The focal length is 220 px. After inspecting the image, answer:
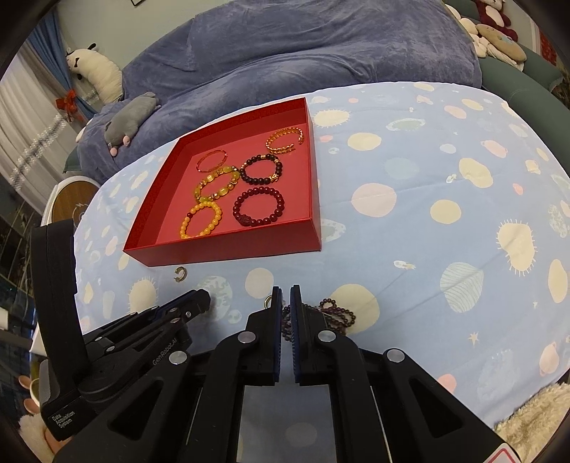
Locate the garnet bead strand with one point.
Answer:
[335, 313]

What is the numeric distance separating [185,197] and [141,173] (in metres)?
0.27

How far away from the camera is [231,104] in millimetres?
762

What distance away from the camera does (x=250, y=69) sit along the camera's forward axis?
2.593 ft

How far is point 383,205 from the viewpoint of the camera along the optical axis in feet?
0.68

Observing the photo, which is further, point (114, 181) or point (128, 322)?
point (114, 181)

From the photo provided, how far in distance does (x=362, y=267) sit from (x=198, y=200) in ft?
0.77

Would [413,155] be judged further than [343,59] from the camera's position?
No

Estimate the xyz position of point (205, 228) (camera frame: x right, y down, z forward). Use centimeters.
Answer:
(-10.1, -1.5, 26.5)

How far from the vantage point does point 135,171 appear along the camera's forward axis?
1.590ft

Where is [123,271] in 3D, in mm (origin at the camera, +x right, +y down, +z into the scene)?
(-260, 51, 281)

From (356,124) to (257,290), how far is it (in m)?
0.28

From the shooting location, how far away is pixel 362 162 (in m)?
0.25

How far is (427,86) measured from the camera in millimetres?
319

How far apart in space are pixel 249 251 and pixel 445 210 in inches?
8.01

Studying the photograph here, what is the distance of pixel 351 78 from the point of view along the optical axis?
66.5cm

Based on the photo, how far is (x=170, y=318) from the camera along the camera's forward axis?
124 millimetres

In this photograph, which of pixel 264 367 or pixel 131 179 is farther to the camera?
pixel 131 179
